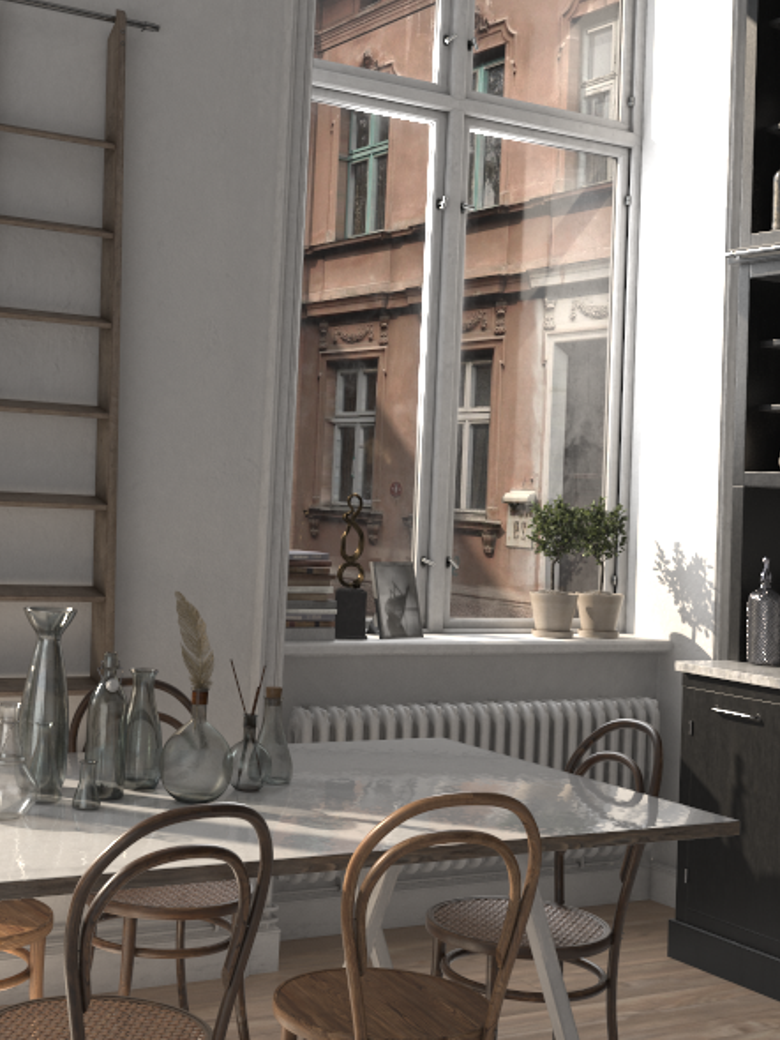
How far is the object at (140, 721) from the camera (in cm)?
342.8
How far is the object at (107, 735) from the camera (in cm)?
331.1
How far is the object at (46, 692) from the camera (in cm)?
336.3
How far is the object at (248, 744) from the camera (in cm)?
346.7
